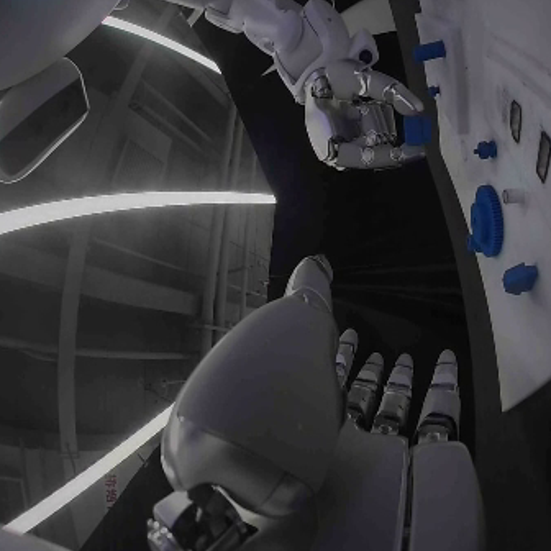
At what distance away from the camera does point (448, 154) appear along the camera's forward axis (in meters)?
0.287

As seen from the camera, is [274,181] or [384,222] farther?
[274,181]

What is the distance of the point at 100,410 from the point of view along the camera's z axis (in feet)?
5.907

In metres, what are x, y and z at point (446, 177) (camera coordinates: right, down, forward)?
(0.342, -0.161, 0.356)

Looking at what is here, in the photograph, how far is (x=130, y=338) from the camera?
2077 millimetres

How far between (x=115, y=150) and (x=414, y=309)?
2705mm

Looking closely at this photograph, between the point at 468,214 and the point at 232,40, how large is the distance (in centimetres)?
170.3

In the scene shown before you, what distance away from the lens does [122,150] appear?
1.904 metres

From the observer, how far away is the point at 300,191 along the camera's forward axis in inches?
60.83

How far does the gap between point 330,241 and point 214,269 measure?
129.7cm

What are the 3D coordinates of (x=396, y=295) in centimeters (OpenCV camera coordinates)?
(55.4, 7.4, 94.4)

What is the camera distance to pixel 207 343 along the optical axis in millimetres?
2059

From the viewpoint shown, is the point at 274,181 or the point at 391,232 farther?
the point at 274,181

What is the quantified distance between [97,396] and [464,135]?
9.378 feet

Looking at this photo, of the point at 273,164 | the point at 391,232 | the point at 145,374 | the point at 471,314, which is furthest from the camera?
the point at 145,374

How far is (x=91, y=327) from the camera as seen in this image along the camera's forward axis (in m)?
1.804

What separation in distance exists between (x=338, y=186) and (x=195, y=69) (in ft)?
8.508

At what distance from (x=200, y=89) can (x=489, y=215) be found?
342.1 cm

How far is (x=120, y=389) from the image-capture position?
1.985m

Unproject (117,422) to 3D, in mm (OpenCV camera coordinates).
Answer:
(-1734, 1248, 1902)

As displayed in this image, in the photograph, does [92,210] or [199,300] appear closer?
[92,210]

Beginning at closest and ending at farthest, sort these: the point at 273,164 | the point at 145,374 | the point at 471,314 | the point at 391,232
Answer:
the point at 471,314 → the point at 391,232 → the point at 273,164 → the point at 145,374

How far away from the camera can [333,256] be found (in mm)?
1265
